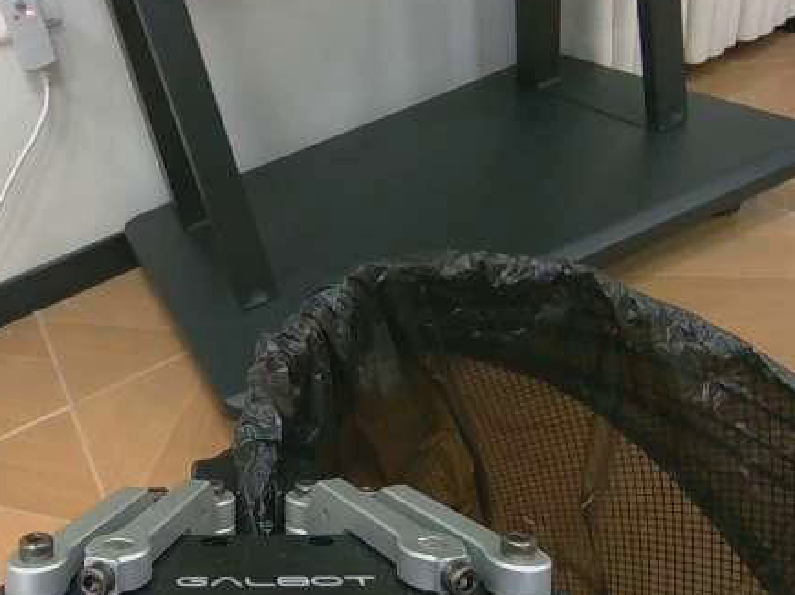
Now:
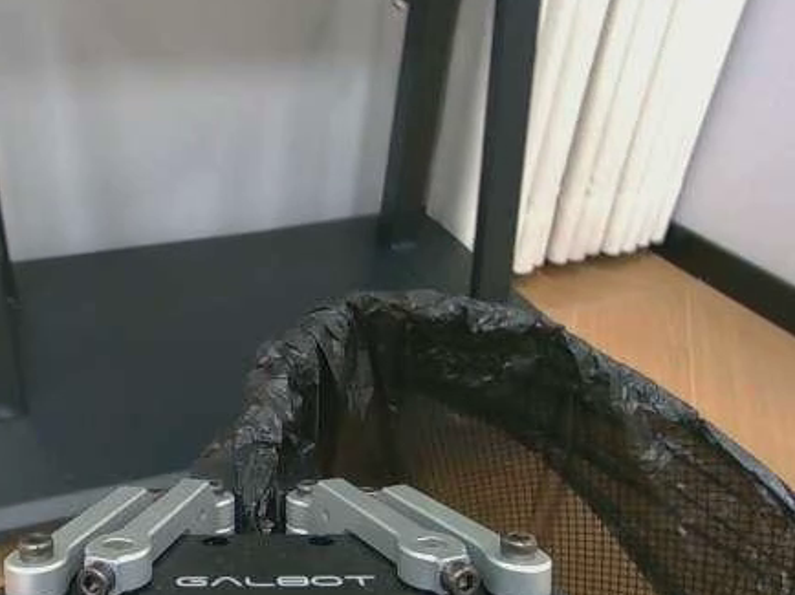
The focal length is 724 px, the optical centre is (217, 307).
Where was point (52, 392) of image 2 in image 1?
[291, 275]
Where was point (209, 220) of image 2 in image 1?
[352, 114]
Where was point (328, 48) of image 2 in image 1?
out of view
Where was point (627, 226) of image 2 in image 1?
[763, 7]
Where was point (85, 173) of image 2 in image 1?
[236, 94]
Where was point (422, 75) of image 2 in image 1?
out of view
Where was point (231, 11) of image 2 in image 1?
out of view
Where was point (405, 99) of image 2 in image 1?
out of view
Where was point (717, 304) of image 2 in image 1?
out of view
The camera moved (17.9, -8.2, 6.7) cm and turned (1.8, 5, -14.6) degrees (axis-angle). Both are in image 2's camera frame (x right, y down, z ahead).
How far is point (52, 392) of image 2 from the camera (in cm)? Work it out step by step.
In image 1: (291, 275)
Lens distortion: small
Corrected for the turn = (291, 275) rotated by (-1.8, -5, 14.6) degrees = (231, 309)
Disparity in x = 231 - 52 = 179 px
Pixels from centre = 231 - 217 = 14 px
Depth = (focal length × move right - pixels from centre × move ahead) / disparity = (724 × 17.9 - 14 × 6.7) / 179 = (12959.6 - 93.8) / 179 = 12865.8 / 179 = 71.9 cm
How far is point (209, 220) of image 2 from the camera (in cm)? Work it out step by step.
In image 1: (352, 114)
Lens distortion: small
Corrected for the turn = (352, 114) rotated by (-1.8, -5, 14.6) degrees = (328, 172)
Disparity in x = 328 - 209 = 119 px
Pixels from centre = 328 - 217 = 111 px
Depth = (focal length × move right - pixels from centre × move ahead) / disparity = (724 × 17.9 - 111 × 6.7) / 119 = (12959.6 - 743.7) / 119 = 12215.9 / 119 = 102.7 cm
